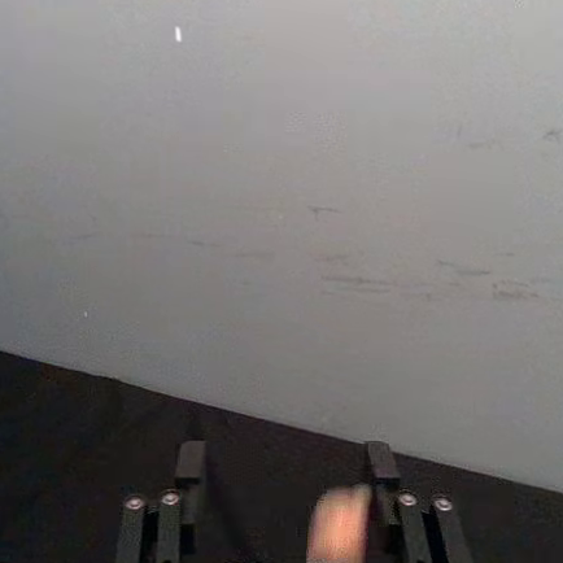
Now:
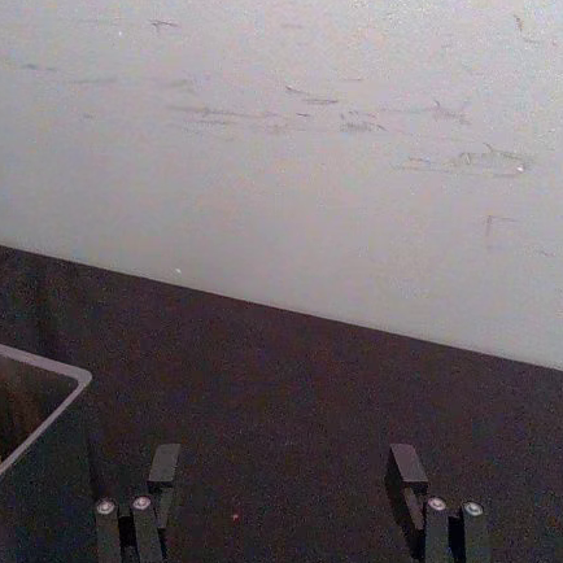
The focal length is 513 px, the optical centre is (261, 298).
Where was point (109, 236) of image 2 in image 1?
[258, 387]
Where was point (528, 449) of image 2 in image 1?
out of view
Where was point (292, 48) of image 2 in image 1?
[444, 228]
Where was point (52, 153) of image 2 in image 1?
[210, 314]
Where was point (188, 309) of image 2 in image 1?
[343, 464]
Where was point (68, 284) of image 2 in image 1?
[224, 436]
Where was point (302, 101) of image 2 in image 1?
[454, 273]
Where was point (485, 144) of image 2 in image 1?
out of view
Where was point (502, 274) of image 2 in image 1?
out of view
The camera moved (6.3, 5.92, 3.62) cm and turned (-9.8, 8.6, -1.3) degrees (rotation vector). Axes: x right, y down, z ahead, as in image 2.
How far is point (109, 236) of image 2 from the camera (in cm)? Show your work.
Same point in image 1: (258, 387)
Lens distortion: small
Corrected for the turn = (258, 387) rotated by (9.8, -8.6, 1.3) degrees = (180, 298)
Shift in x = 180 − 109 = 71 px
Pixels from centre = 180 − 261 = -81 px
Depth = (focal length × move right − pixels from centre × move ahead) / shift = (513 × 6.3 − (-81) × 3.62) / 71 = (3231.9 − (-293.22)) / 71 = 3525.12 / 71 = 49.6 cm
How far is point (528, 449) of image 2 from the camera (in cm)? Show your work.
Same point in image 1: out of view, so can't triangulate
Estimated depth ≈ 33.0 cm
